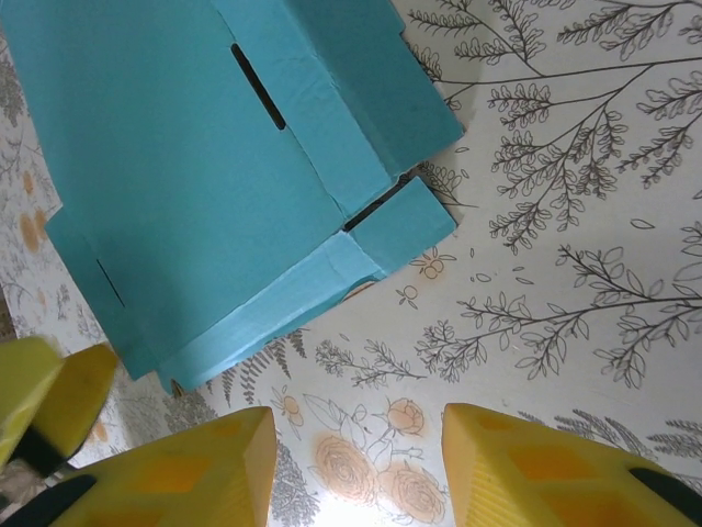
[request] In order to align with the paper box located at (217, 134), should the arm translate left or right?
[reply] left
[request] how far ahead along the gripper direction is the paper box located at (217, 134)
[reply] 12.8 centimetres
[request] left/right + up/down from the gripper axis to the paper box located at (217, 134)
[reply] left 6.1 centimetres, then up 4.3 centimetres
